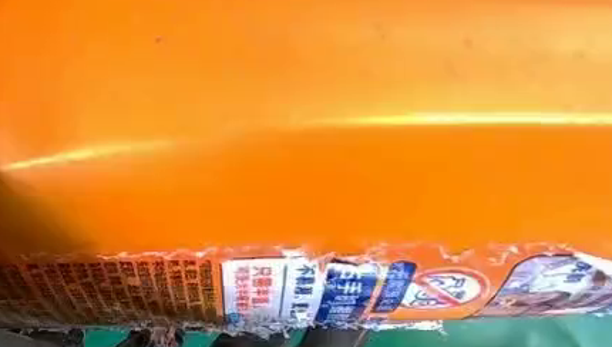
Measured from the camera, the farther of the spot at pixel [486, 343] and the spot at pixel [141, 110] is the spot at pixel [486, 343].
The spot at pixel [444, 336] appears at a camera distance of 294 mm.
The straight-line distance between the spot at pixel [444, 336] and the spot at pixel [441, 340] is 3 mm.
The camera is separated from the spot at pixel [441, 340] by 295 mm.
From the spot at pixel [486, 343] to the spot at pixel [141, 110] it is 266 mm.
